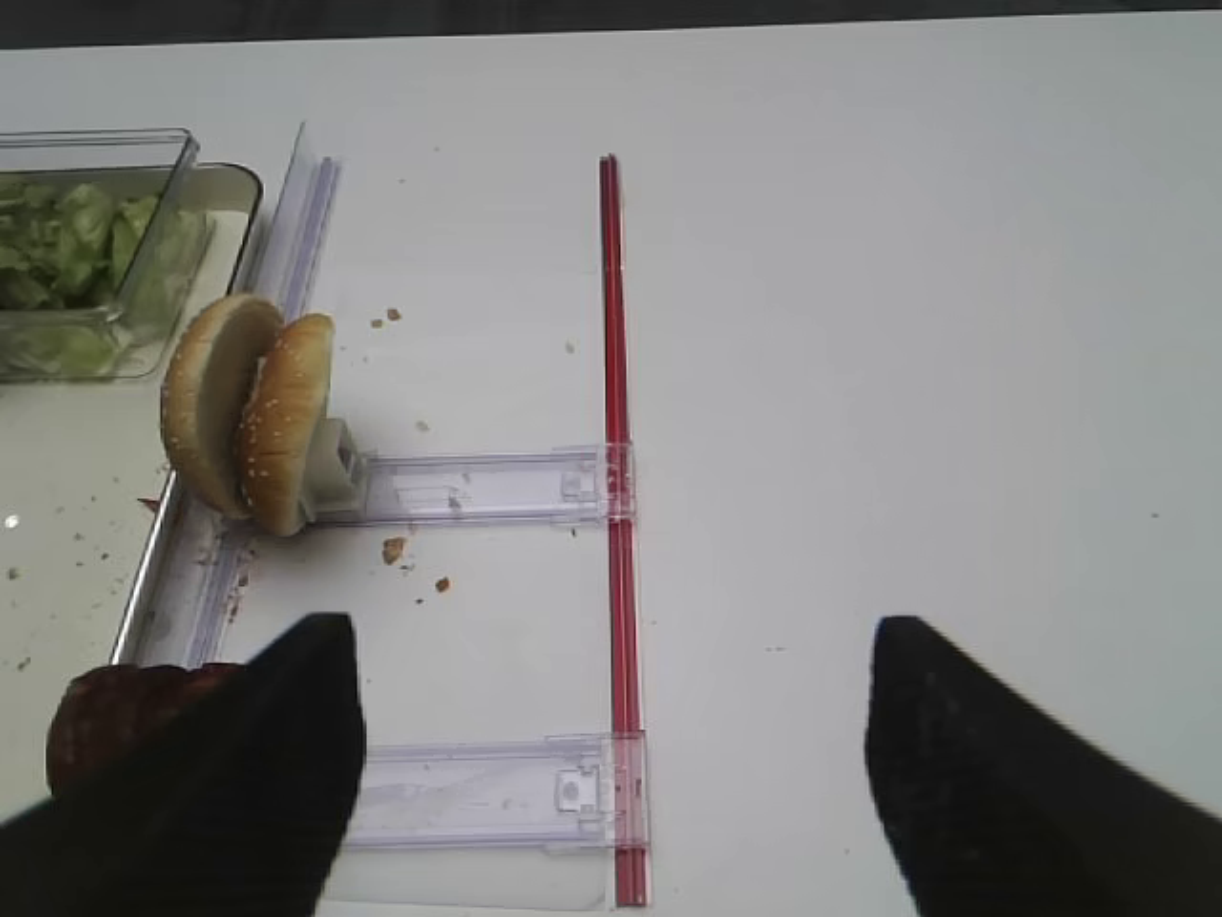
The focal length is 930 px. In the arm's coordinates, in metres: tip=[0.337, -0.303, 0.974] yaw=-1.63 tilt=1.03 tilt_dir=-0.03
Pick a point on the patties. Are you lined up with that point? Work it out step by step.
Patties: pixel (117, 715)
Spot straight below the gripper: below the image
Offset right in the image ≈ -0.160 m
Offset up in the image ≈ 0.060 m
Image right, in the arm's axes = (cos(yaw), sin(yaw)) = (cos(-1.63), sin(-1.63)) = (-0.059, -0.998)
Image up, in the arm's axes = (-sin(yaw), cos(yaw)) = (0.998, -0.059)
Move = offset right × image right + offset up × image up = -0.160 × (-0.059, -0.998) + 0.060 × (0.998, -0.059) = (0.069, 0.156) m
Goal = tip + move = (0.337, -0.303) + (0.069, 0.156) = (0.406, -0.147) m
Distance to move = √(0.069² + 0.156²) = 0.171 m
Lined up (within 0.02 m)? 0.171 ≥ 0.02, so no
